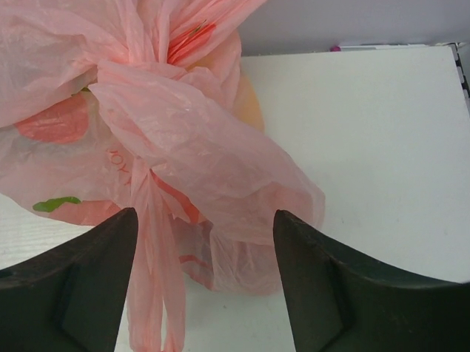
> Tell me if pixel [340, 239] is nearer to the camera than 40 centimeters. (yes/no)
Yes
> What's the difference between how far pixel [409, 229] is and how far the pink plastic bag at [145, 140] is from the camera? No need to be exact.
22 centimeters behind.
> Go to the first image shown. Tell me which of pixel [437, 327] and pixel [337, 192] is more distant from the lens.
Pixel [337, 192] lies farther out.
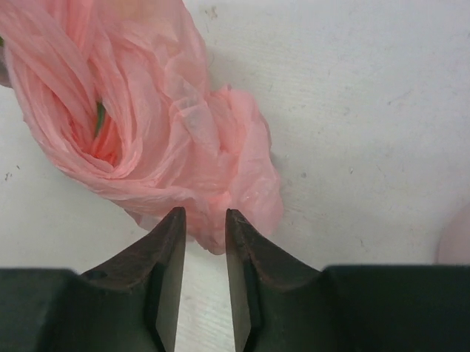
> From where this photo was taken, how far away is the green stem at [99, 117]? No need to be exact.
I'd estimate 16 centimeters.
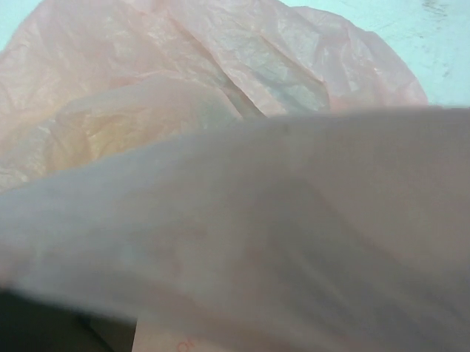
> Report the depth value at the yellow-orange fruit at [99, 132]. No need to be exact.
I'd say 23 centimeters.
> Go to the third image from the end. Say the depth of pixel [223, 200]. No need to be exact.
It's about 13 centimeters away.
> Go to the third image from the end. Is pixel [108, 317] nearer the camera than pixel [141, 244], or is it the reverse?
Pixel [108, 317].
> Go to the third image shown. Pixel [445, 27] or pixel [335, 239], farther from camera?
Pixel [445, 27] is deeper.
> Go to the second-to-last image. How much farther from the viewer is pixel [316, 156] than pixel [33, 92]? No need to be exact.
Just about 14 centimeters.
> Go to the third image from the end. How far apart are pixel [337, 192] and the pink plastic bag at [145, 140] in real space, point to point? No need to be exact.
Looks like 25 centimeters.
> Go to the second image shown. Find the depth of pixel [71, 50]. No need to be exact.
Maybe 15 centimeters.
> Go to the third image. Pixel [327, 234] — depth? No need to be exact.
It's roughly 20 centimeters from the lens.
